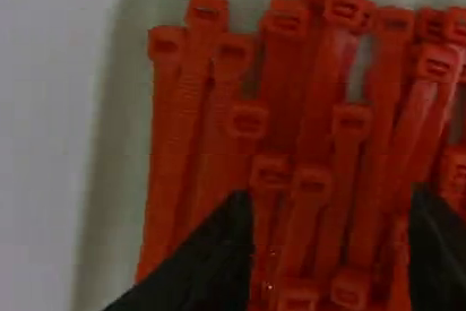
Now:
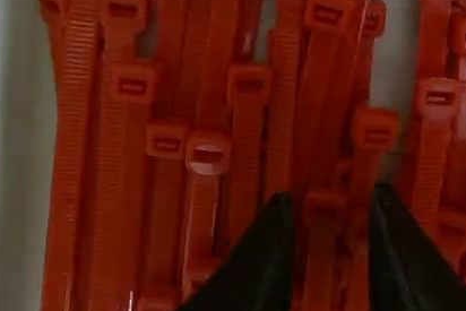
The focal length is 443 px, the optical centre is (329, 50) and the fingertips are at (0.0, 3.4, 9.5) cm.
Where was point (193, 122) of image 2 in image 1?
[294, 157]
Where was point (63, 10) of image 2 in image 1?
[180, 51]
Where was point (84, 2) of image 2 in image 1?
[199, 45]
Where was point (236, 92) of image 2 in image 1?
[340, 130]
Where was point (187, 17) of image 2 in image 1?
[290, 61]
